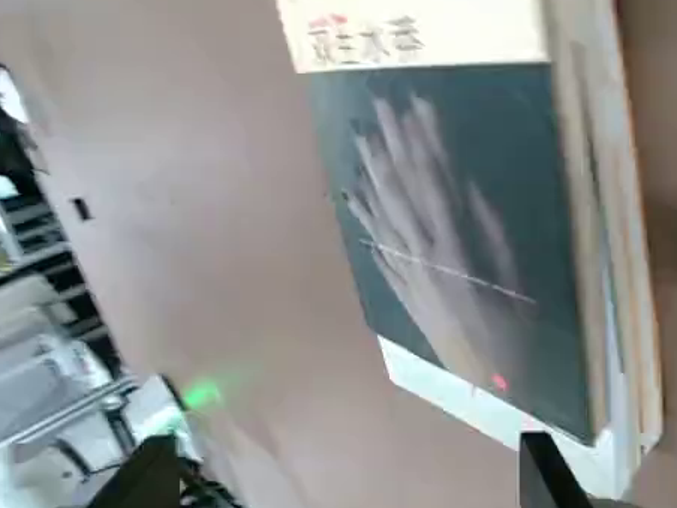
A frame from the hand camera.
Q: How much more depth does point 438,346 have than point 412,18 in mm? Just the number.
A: 93
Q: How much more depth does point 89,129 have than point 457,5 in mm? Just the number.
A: 842
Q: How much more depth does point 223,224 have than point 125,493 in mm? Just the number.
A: 546
